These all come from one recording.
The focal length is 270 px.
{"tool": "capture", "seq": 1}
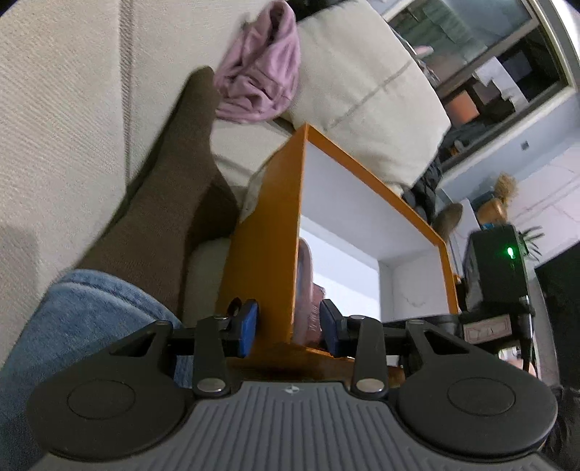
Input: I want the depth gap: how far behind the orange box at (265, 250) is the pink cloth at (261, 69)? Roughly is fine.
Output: 5 inches farther.
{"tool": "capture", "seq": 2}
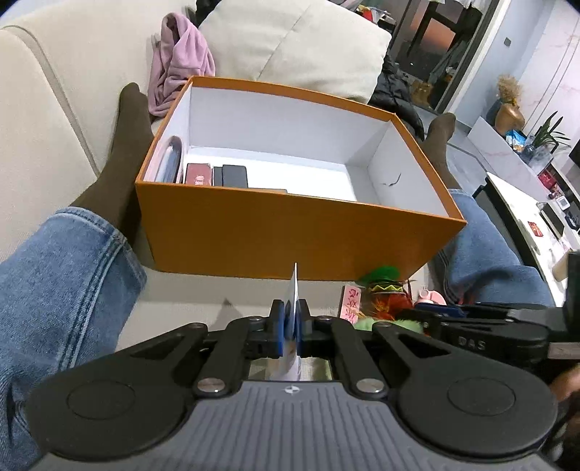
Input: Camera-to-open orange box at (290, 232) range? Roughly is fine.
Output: It's 9 inches away.
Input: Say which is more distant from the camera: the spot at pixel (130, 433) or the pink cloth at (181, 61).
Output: The pink cloth at (181, 61) is more distant.
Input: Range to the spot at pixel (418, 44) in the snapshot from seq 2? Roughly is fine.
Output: Approximately 104 inches.
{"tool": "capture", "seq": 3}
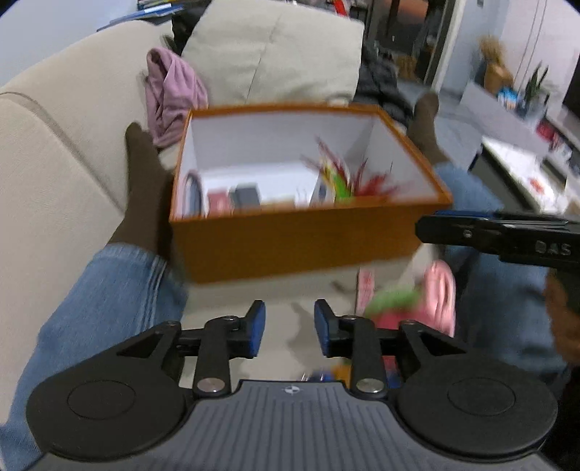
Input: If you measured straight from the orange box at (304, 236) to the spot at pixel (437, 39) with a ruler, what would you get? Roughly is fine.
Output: approx 126 inches
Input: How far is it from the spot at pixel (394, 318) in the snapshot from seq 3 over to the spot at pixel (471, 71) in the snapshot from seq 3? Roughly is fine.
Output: Around 125 inches, point to point.
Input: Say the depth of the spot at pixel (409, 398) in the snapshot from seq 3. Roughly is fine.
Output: It's roughly 2 inches from the lens.
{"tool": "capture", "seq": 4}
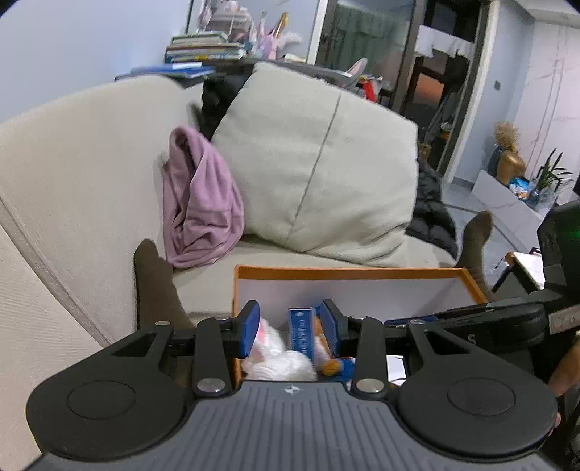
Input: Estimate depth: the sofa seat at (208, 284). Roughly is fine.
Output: I'd estimate 15 inches.
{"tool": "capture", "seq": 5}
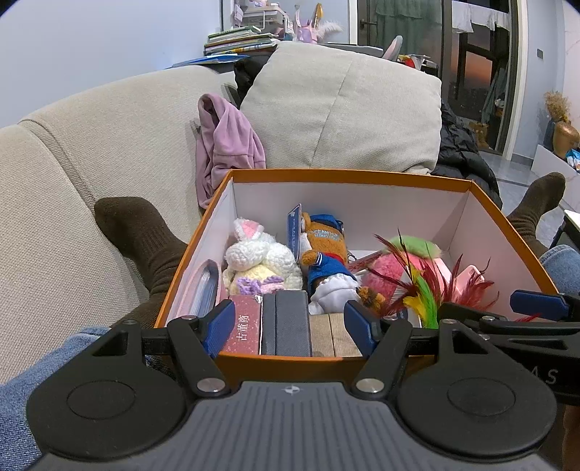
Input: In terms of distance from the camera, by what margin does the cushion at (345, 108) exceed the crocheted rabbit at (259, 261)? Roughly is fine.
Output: My estimate is 9 inches.
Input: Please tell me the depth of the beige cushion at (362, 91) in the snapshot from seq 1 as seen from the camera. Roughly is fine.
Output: The beige cushion at (362, 91) in the snapshot from seq 1 sits about 17 inches away.
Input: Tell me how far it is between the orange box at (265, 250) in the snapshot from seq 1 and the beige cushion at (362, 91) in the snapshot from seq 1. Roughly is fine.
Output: 16 inches
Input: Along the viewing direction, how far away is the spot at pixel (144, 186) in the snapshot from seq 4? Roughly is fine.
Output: Roughly 14 inches.
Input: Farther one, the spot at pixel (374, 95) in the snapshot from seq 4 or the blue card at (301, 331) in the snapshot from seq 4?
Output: The spot at pixel (374, 95) in the snapshot from seq 4.
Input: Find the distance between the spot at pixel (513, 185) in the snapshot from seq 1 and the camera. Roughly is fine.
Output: Depth: 80 inches.
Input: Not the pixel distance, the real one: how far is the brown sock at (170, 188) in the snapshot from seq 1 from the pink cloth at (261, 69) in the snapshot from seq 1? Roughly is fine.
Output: About 9 inches.
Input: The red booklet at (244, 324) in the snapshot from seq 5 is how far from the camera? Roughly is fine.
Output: Close to 7 inches.
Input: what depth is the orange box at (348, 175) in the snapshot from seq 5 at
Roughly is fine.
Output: Around 11 inches.
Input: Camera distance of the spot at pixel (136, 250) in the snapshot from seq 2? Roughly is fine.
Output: 10 inches, roughly.
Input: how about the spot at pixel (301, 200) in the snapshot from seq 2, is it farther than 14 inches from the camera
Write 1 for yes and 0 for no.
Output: 0
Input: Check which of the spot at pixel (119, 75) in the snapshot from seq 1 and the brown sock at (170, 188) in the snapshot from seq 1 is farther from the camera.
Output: My answer is the brown sock at (170, 188) in the snapshot from seq 1.
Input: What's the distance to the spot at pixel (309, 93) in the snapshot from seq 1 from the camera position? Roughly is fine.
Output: Around 16 inches.
